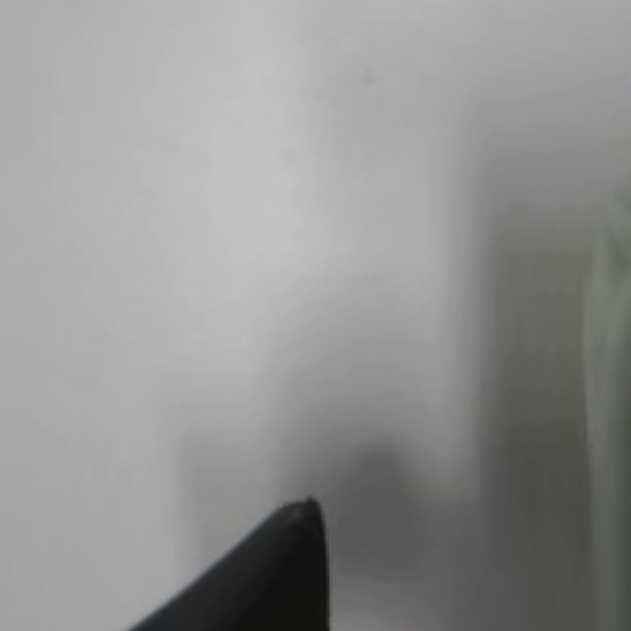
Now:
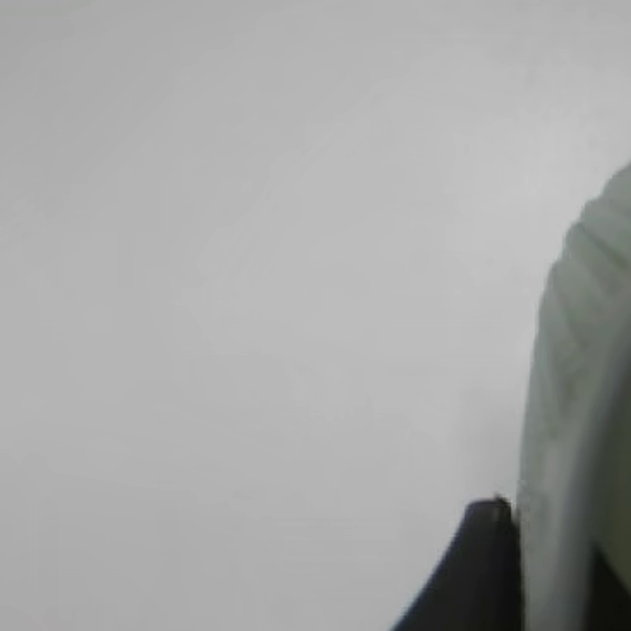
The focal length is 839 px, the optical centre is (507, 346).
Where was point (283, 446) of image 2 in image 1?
out of view
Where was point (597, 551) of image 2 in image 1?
on the gripper
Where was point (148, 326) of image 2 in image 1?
out of view
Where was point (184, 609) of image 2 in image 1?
out of view
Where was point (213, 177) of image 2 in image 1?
out of view
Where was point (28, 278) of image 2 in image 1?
out of view
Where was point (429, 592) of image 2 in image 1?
on the gripper
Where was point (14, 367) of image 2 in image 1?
out of view
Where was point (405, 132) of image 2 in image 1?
out of view
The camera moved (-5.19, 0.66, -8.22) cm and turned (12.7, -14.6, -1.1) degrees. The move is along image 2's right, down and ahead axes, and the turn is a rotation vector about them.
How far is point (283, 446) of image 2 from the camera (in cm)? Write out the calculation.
In image 1: out of view, so can't triangulate
Depth ≈ 26.0 cm
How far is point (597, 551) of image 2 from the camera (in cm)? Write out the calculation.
In image 1: it moves with the camera, so can't triangulate
Depth ≈ 10.2 cm
